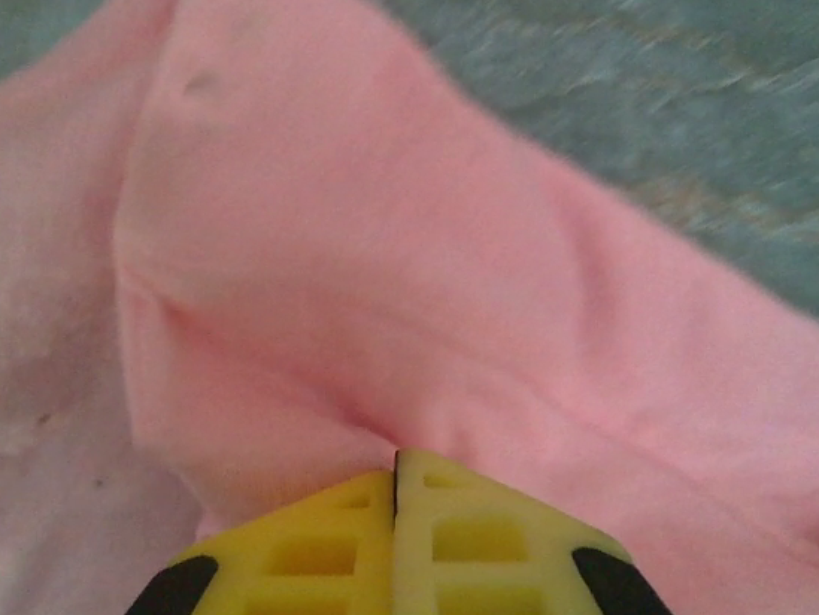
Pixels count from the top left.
What lateral and vertical jog brings the TCP onto the line toward the pink cloth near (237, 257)? In centimeters, please.
Answer:
left by 2.6cm, up by 3.2cm
At what distance from the camera does the pink cloth appear? In centimeters, please.
Answer:
9.5cm
